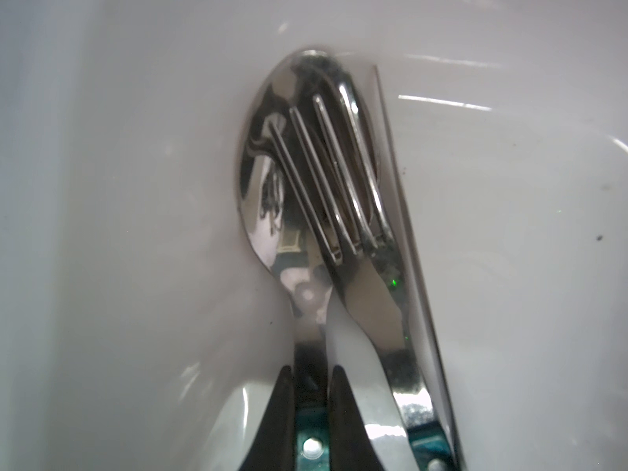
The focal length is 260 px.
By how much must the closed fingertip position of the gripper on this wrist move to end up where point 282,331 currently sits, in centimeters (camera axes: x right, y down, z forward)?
(-1.1, -1.7, 0.2)

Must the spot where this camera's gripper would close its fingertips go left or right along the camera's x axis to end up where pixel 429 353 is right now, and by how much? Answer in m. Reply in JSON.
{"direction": "right", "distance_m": 0.042}

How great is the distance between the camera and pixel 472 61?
0.079 metres

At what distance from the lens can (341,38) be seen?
7.8 centimetres

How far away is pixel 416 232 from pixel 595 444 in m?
0.101

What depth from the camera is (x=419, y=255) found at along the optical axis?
0.296 ft

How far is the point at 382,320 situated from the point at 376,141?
0.184 feet

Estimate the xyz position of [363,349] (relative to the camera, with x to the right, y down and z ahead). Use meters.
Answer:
(0.018, 0.039, 0.097)

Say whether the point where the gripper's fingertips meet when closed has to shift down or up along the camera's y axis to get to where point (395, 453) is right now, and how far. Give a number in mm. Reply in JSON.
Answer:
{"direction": "down", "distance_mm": 25}

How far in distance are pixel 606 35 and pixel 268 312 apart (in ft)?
0.431

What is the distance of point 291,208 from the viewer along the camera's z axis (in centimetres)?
8.7

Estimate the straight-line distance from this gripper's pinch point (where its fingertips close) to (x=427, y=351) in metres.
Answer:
0.043

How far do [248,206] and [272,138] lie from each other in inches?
0.84

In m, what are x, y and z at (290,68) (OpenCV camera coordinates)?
(-0.007, -0.045, 0.075)

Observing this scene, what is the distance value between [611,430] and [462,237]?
0.293 feet

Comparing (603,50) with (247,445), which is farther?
(247,445)

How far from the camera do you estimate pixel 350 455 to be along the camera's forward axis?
6.0 cm

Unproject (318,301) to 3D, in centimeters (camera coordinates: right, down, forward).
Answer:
(0.2, 2.1, 9.3)

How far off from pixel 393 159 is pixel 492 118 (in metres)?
0.033

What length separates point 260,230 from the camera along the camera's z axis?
8.8 cm

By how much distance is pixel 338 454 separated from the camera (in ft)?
0.201

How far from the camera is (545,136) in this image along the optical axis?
0.083m

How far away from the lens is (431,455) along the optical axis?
93 mm

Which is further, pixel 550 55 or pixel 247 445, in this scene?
pixel 247 445
